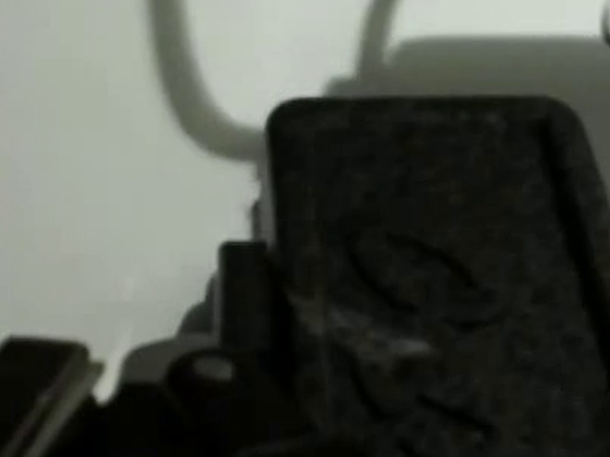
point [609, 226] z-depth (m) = 0.158
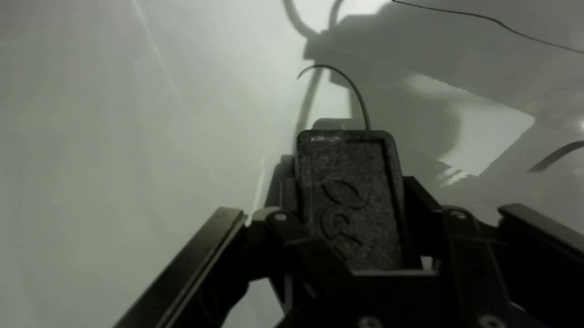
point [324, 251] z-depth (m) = 0.095
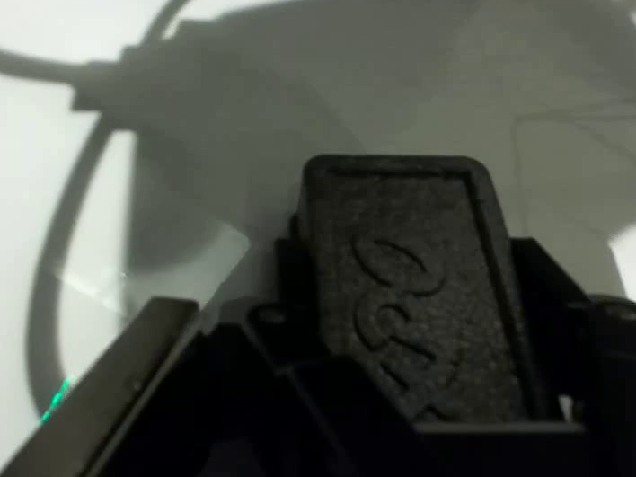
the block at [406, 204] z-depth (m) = 0.163
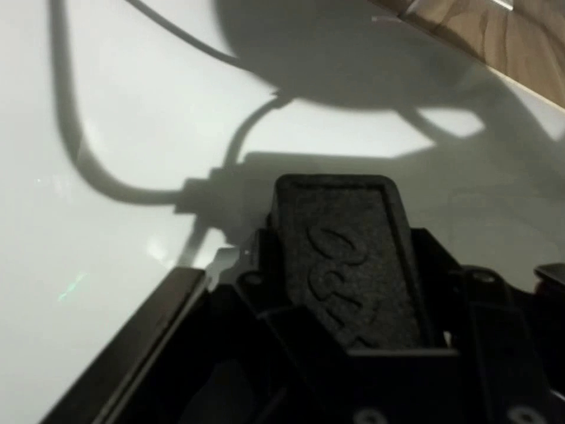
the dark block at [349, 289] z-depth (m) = 0.138
